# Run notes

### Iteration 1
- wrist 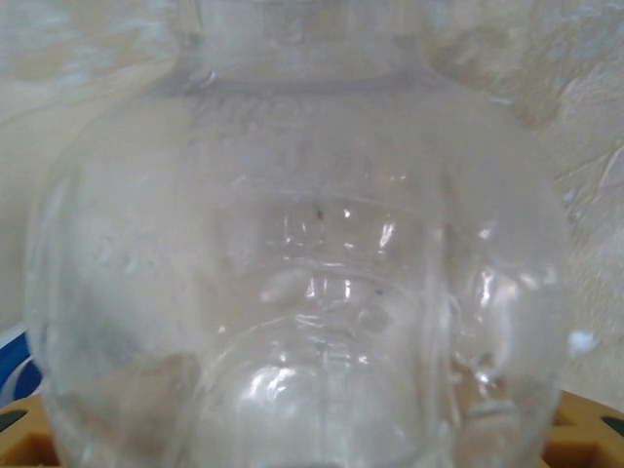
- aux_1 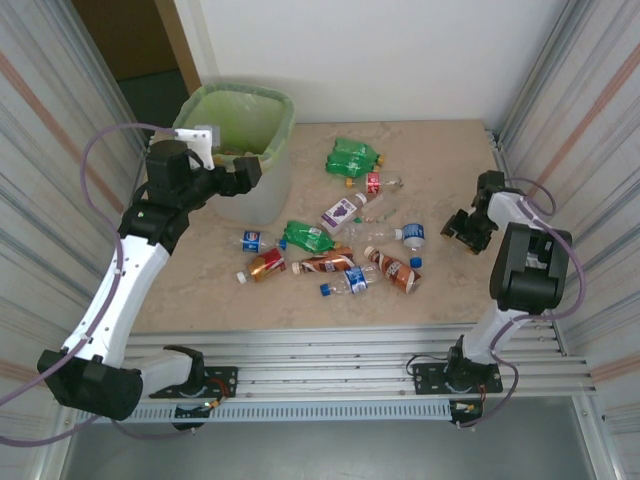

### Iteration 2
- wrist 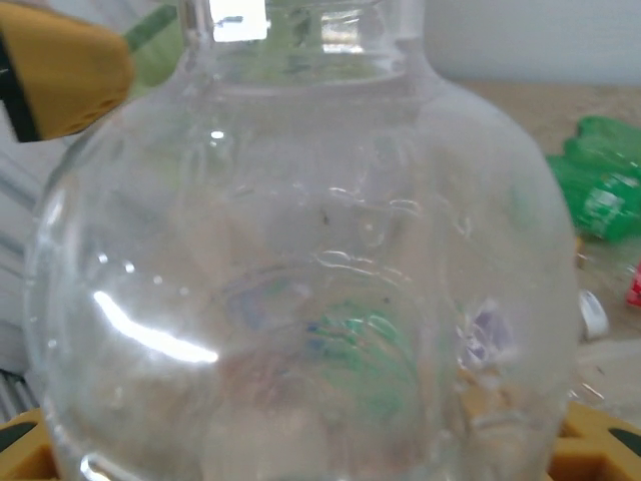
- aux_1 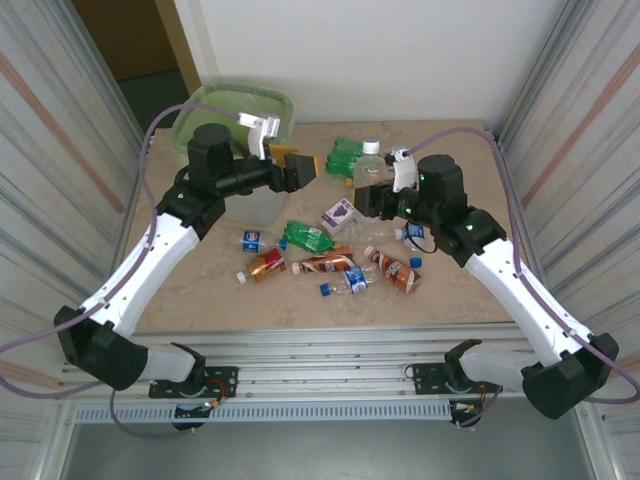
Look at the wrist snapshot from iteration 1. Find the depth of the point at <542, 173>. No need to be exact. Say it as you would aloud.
ten centimetres
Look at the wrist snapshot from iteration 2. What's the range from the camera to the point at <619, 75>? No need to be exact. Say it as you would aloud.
fifty-one centimetres
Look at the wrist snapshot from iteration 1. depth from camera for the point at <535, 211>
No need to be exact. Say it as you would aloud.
ten centimetres
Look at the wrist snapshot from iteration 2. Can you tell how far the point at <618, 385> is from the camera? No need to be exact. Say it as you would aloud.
twenty-eight centimetres
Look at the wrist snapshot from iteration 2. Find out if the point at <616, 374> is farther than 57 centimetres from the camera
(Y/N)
N
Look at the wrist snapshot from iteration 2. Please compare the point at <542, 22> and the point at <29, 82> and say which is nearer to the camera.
the point at <29, 82>
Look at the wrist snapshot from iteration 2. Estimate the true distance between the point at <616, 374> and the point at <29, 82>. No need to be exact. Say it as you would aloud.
forty centimetres
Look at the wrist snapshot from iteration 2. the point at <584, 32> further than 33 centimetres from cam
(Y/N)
Y
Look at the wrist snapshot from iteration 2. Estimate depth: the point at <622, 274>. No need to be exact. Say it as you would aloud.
thirty-three centimetres
